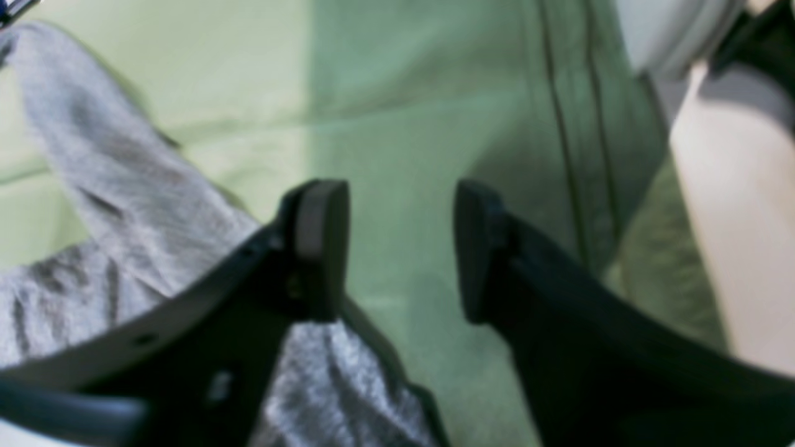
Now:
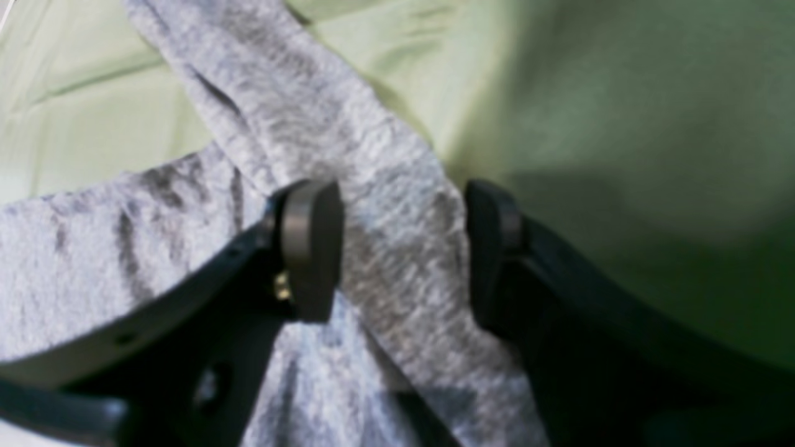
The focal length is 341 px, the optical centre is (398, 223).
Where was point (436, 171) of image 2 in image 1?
hidden
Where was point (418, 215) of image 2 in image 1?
hidden
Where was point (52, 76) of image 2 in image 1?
out of view
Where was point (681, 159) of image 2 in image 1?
[403, 241]
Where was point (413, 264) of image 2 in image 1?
hidden
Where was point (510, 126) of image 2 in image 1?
hidden
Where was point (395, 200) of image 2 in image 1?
hidden
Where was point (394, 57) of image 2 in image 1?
[241, 175]
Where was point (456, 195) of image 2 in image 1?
hidden
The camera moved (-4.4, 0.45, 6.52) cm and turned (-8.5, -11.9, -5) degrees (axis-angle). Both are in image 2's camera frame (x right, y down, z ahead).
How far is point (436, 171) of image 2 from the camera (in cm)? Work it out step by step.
In image 1: hidden, so can't triangulate
Depth by eye ≈ 11.4 cm
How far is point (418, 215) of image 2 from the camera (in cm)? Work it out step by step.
In image 1: hidden, so can't triangulate
Depth by eye ≈ 11.0 cm
